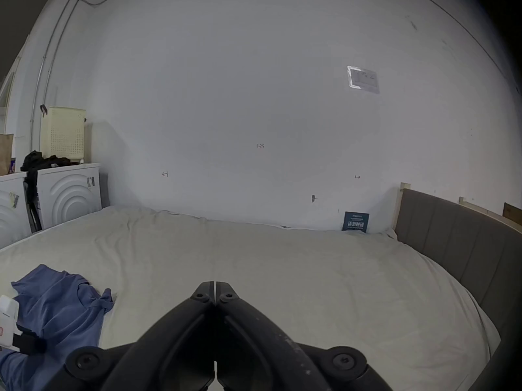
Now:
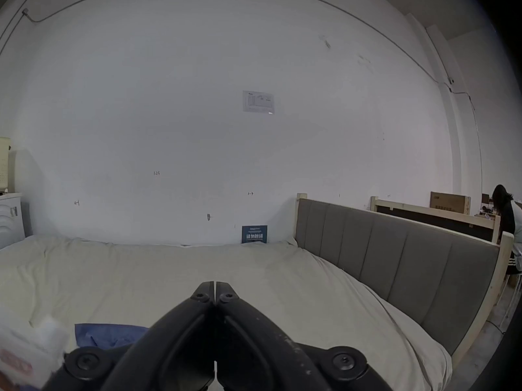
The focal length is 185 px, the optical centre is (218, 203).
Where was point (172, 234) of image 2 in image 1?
[271, 213]
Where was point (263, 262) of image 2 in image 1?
[374, 253]
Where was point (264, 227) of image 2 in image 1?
[366, 216]
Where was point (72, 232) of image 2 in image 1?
[156, 204]
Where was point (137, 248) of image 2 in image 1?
[235, 225]
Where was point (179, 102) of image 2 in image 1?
[282, 71]
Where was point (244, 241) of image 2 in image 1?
[345, 228]
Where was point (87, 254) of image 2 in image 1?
[180, 228]
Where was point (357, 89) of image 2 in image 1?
[447, 78]
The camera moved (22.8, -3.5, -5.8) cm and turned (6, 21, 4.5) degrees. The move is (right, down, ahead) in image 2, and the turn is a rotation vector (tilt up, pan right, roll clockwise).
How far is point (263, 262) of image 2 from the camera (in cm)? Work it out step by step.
In image 1: (374, 253)
Lens distortion: too large to triangulate
Depth ≈ 85.8 cm
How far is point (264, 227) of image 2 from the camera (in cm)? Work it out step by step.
In image 1: (366, 216)
Lens distortion: too large to triangulate
Depth ≈ 123.4 cm
